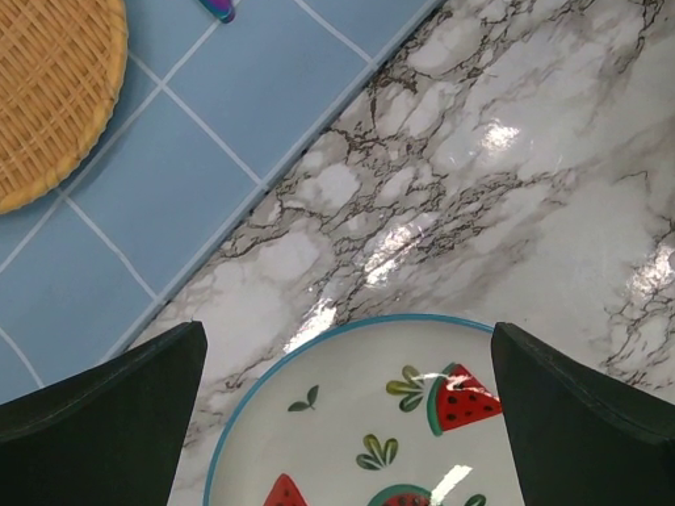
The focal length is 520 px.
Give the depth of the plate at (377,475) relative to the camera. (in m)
I'd estimate 0.246m.

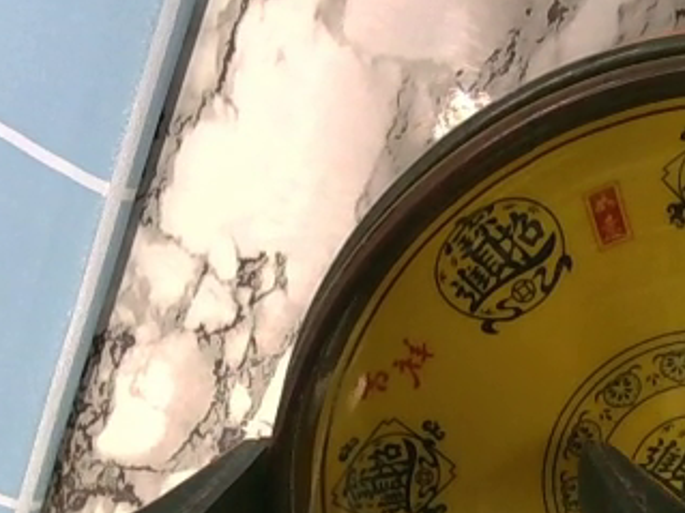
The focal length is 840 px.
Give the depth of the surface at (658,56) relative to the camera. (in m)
I'd estimate 0.124m.

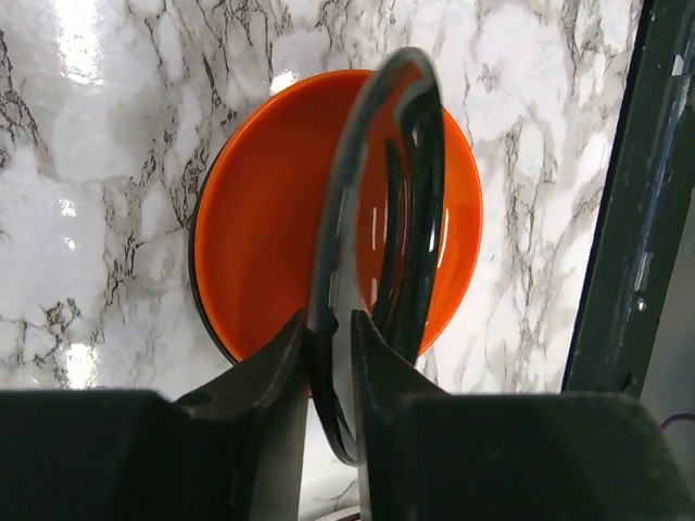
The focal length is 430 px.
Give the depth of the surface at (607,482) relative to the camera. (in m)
I'd estimate 0.030m.

